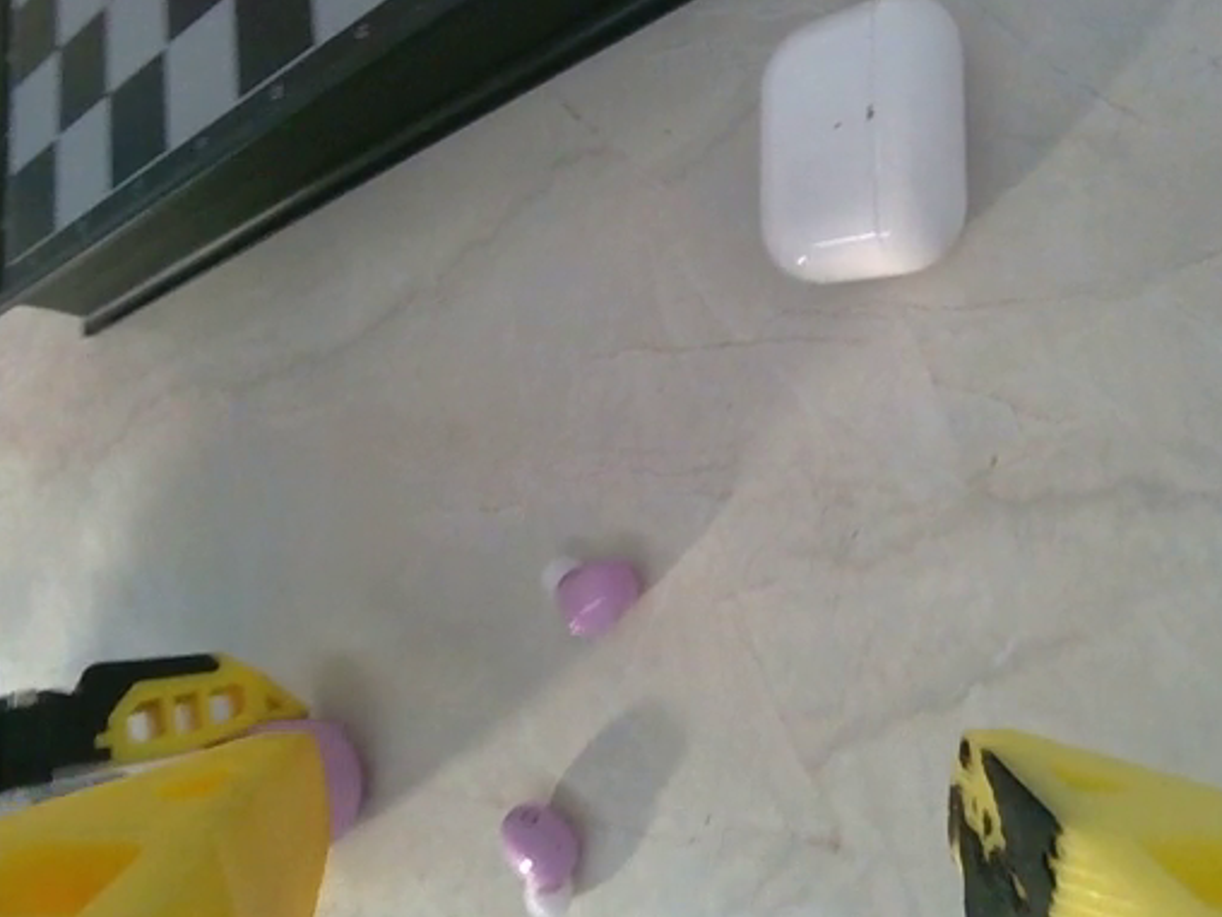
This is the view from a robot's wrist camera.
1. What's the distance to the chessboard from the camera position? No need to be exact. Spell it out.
Twenty-seven centimetres.
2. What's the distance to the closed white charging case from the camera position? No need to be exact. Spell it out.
Nineteen centimetres.
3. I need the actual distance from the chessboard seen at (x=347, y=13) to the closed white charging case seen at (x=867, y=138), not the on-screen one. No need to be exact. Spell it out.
Sixteen centimetres.
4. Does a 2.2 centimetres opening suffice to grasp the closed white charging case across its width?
No.
